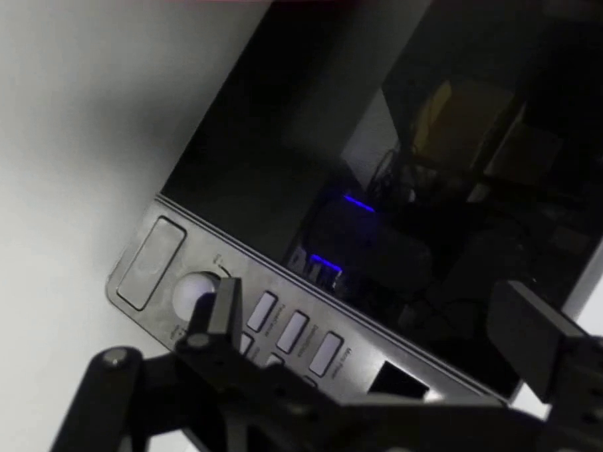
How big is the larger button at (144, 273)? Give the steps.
Actual span ≈ 5.8 cm
Endpoints: (128, 302), (173, 223)
Span in pixels = √((173 − 128)² + (302 − 223)²) = 91 px
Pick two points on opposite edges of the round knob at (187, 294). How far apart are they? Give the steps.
Actual span ≈ 2.9 cm
Endpoints: (174, 310), (207, 272)
Span in pixels = √((207 − 174)² + (310 − 272)²) = 50 px
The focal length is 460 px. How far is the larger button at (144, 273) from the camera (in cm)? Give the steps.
Depth = focal length × actual span / span in pixels = 460 × 5.8 / 91 = 29.3 cm
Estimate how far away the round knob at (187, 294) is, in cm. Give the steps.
Depth = focal length × actual span / span in pixels = 460 × 2.9 / 50 = 26.7 cm
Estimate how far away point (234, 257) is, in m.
0.27
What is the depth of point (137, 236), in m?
0.30
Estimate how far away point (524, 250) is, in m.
0.21
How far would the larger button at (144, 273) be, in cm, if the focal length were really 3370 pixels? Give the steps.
Depth = focal length × actual span / span in pixels = 3370 × 5.8 / 91 = 214.8 cm
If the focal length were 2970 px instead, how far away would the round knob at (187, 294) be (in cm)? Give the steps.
Depth = focal length × actual span / span in pixels = 2970 × 2.9 / 50 = 172.3 cm
